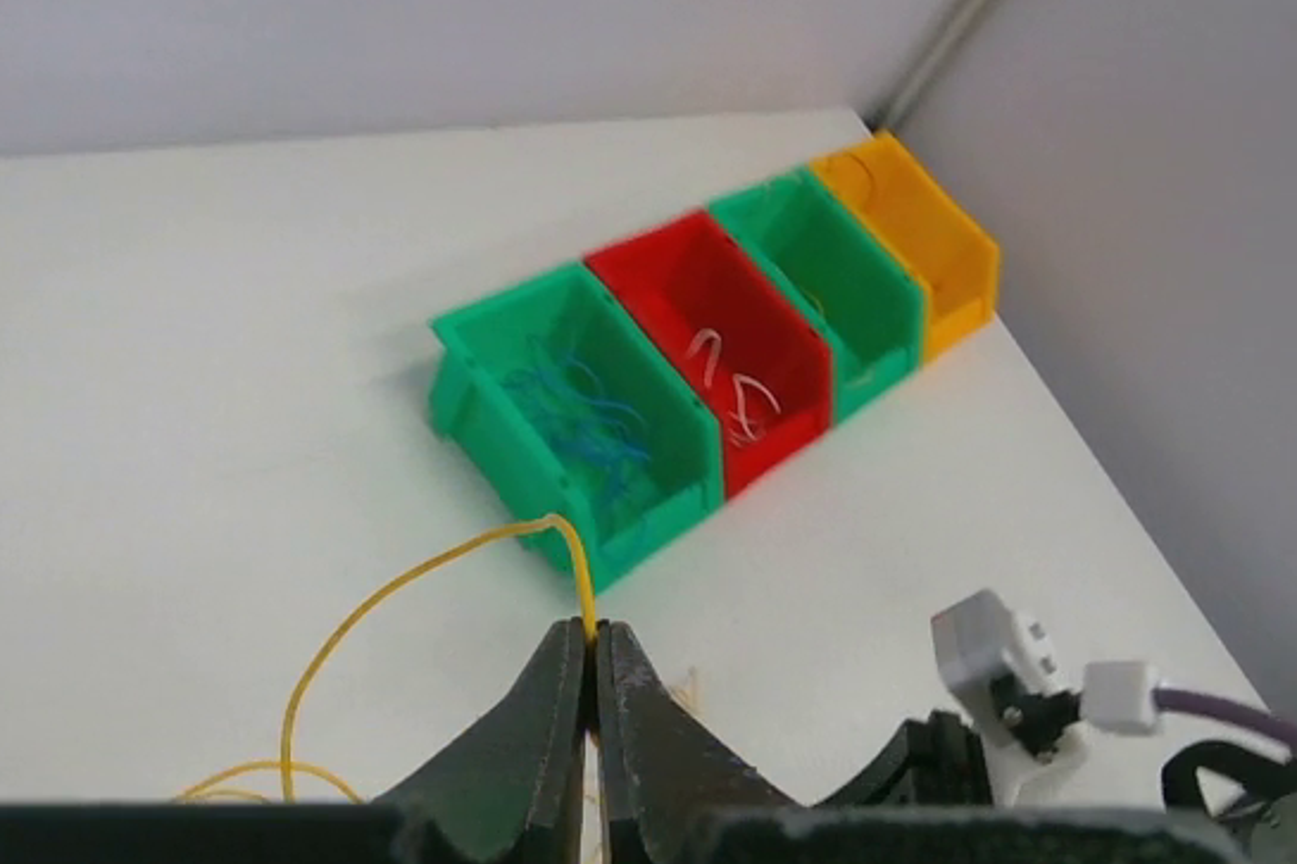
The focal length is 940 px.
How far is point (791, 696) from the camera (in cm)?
59.7
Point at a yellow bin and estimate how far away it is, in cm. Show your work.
Location: (876, 179)
Edges: (866, 142), (974, 329)
Size in the image = √((974 - 866)² + (329 - 142)²) = 216 px
Actual size ≈ 18.3 cm
Depth = focal length · actual size / size in the image = 940 · 18.3 / 216 = 79.6 cm
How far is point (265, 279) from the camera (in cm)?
60.1
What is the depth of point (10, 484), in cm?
48.8
